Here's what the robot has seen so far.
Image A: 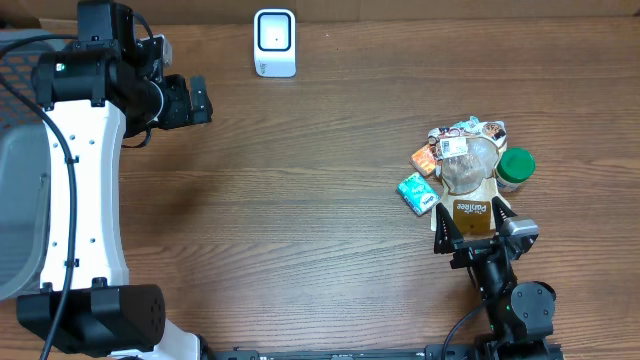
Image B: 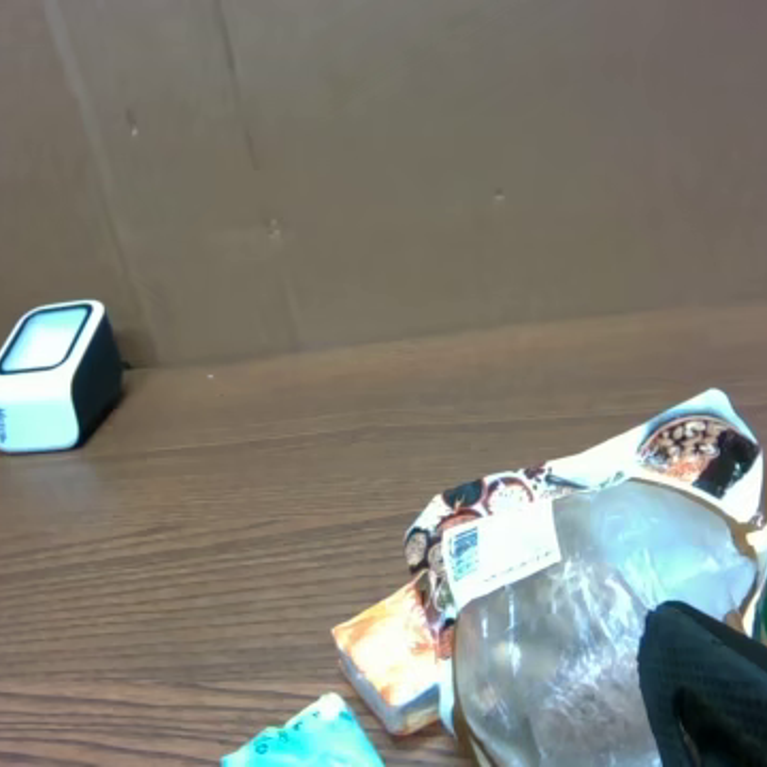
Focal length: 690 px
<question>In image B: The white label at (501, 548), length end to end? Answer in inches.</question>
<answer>1.8</answer>
